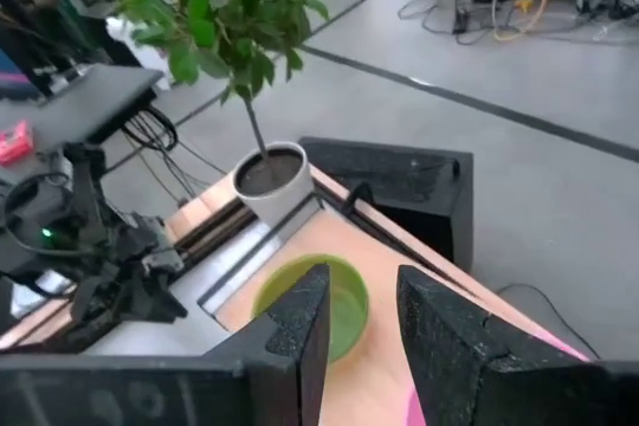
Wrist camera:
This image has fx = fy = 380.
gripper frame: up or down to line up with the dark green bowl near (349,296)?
Down.
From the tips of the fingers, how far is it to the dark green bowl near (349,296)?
291 millimetres.
